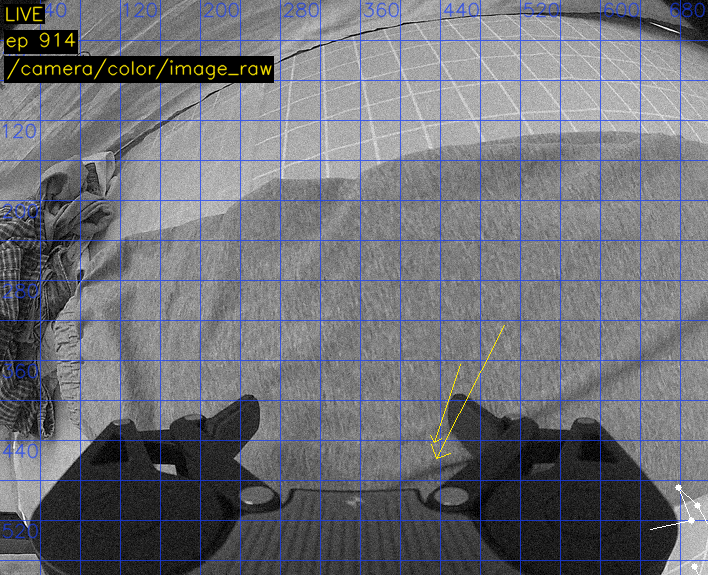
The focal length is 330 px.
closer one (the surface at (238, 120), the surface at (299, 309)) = The surface at (299, 309).
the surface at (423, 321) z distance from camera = 0.161 m.
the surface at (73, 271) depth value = 0.301 m.
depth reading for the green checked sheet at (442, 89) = 0.216 m.
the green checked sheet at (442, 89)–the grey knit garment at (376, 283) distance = 0.188 m.
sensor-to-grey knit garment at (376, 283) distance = 0.172 m.
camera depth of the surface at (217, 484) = 0.063 m.
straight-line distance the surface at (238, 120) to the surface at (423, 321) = 0.297 m.
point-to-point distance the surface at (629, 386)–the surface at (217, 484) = 0.182 m.
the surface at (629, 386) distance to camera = 0.123 m.
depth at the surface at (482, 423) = 0.106 m.
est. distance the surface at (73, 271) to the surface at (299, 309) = 0.348 m.
